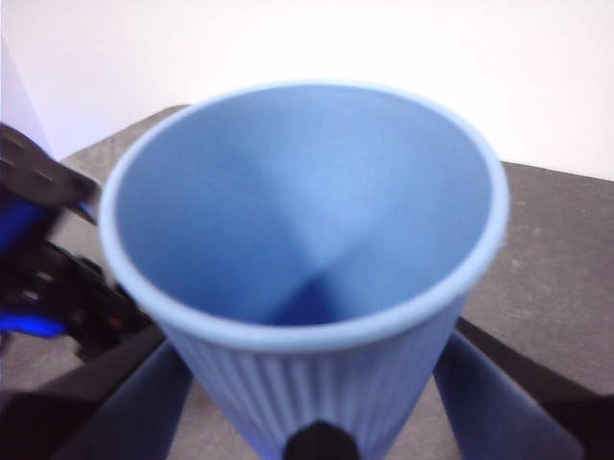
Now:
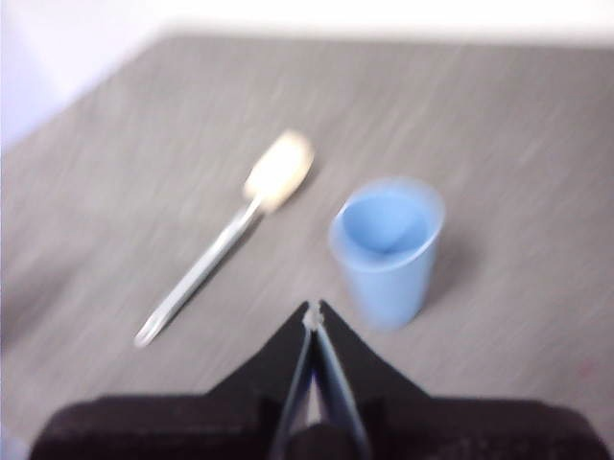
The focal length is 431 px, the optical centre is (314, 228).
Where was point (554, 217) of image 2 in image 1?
[545, 325]
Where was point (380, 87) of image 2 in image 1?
hidden
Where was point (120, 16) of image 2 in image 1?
[137, 83]
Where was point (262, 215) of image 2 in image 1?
hidden
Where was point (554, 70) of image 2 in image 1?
[537, 192]
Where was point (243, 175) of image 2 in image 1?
hidden
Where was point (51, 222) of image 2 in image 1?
hidden
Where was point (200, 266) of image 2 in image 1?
hidden
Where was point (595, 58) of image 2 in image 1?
[573, 186]
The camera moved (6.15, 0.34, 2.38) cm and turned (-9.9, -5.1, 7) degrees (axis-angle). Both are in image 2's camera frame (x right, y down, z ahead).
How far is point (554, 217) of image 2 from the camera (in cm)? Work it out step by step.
Match in image 1: (545, 325)
Lens distortion: small
Corrected for the turn = (545, 325) rotated by (9.9, 5.1, -7) degrees = (598, 220)
Disparity in x = 598 - 554 = 44 px
Pixels from centre = 598 - 314 = 284 px
Depth = (focal length · move right - pixels from centre · move ahead) / disparity = (431 · 6.15 - 284 · 2.38) / 44 = (2650.65 - 675.92) / 44 = 1974.73 / 44 = 44.9 cm
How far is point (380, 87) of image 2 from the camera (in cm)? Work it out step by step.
Match in image 1: hidden, so can't triangulate
Estimated depth ≈ 67.2 cm
